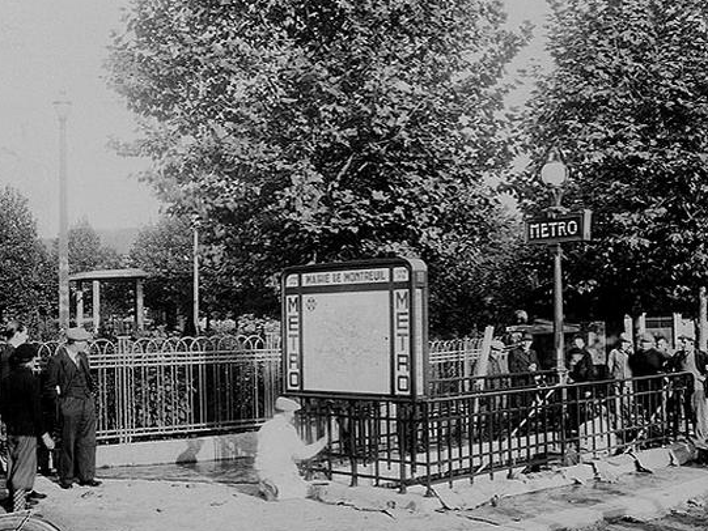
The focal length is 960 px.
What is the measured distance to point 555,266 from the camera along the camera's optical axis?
10.6 m

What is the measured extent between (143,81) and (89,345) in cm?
336

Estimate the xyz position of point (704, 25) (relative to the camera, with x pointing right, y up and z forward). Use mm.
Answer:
(4835, 3313, 13201)

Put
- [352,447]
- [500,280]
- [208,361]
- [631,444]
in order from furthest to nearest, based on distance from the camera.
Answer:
1. [500,280]
2. [208,361]
3. [631,444]
4. [352,447]

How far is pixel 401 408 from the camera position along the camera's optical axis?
8646 mm

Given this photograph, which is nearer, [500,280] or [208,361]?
[208,361]

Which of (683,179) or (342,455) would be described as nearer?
(342,455)

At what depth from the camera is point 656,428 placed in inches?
439

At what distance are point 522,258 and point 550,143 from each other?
6.29 metres

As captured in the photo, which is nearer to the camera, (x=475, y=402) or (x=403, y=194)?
(x=475, y=402)

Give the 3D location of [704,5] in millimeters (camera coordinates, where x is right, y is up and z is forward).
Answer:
(4816, 3569, 13159)

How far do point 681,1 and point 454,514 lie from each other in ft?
27.6

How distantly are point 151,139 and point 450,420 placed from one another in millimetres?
5366

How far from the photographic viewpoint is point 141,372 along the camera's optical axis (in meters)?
12.5

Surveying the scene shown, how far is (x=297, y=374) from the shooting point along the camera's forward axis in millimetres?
9565

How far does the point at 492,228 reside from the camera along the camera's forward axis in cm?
1387

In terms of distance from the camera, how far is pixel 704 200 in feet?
47.5

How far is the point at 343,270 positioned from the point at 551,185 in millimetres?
3153

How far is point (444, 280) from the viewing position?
631 inches

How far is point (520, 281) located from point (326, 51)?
14.5 meters

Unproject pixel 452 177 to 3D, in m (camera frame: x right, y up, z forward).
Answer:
(1.25, 1.12, 12.30)

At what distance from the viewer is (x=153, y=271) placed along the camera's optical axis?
31982mm

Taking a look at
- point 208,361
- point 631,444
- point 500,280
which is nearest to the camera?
point 631,444
